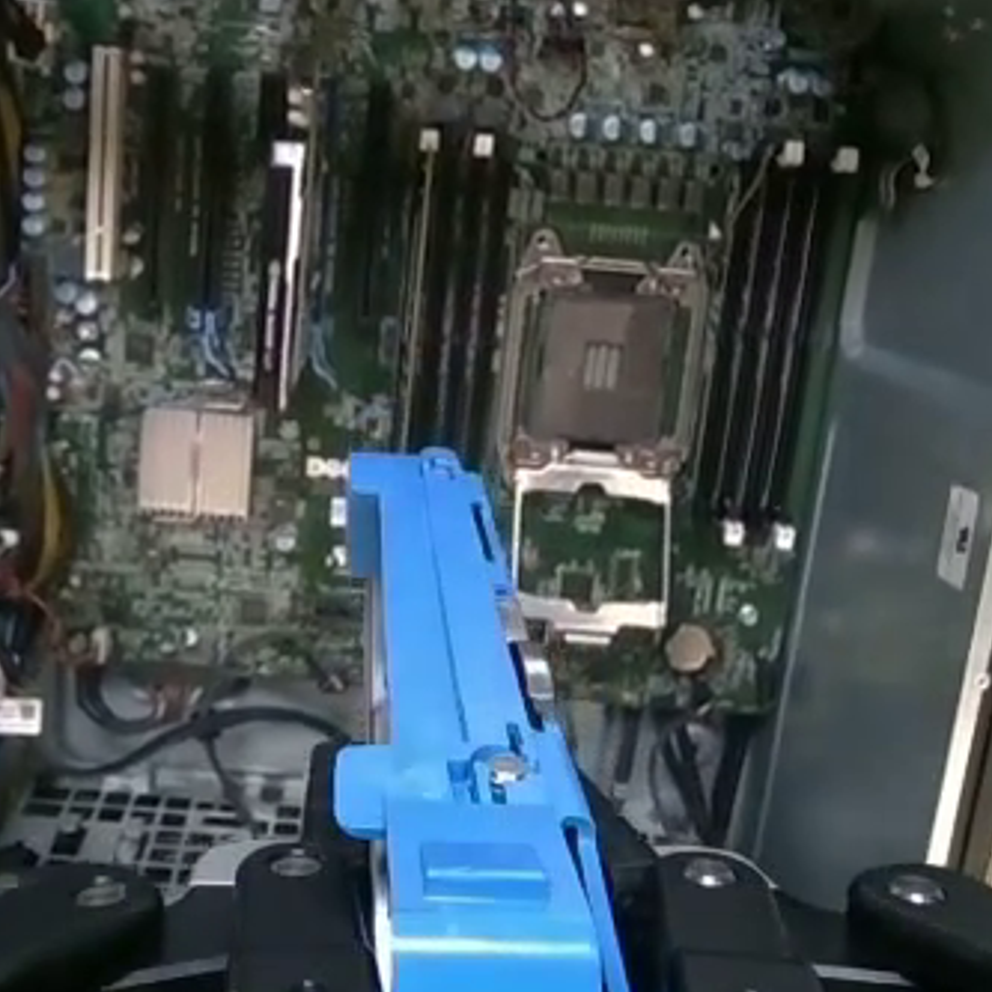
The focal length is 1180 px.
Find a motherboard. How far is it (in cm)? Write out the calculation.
Pixel: (501, 204)
Edges: (50, 323), (824, 313)
Apparent size = √((824 - 50)² + (323 - 313)²) = 774 px
Actual size ≈ 30.8 cm
Distance from the camera = focal length · actual size / apparent size = 1180 · 30.8 / 774 = 47.0 cm
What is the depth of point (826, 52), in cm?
44.9
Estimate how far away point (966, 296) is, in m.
0.37
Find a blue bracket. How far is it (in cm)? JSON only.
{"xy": [507, 978], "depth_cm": 9.9}
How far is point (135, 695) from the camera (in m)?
0.52
